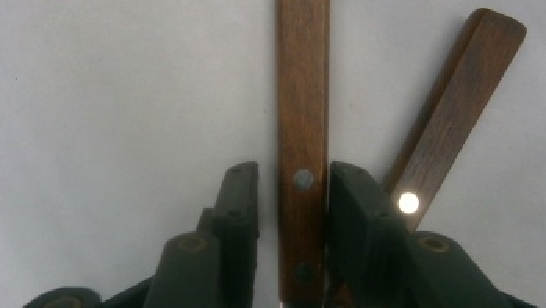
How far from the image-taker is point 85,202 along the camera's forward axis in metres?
0.112

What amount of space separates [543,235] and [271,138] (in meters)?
0.094

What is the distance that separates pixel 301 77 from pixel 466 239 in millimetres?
76

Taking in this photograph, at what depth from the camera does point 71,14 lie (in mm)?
111

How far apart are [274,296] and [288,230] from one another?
1.13 inches

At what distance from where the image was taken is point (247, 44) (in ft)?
0.365

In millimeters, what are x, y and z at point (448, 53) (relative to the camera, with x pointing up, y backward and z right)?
(32, -111, 56)

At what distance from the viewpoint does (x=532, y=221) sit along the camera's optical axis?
0.366 feet

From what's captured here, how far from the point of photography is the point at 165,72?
0.365 feet

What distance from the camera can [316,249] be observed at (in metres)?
0.096

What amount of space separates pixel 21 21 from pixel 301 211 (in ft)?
0.363

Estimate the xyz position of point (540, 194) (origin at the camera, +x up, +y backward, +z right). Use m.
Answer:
(-0.013, -0.111, 0.087)

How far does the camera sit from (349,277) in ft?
0.248

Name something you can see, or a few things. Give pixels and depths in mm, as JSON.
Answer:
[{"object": "wooden handle", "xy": [302, 119], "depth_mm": 102}]

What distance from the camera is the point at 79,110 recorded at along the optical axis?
0.366ft
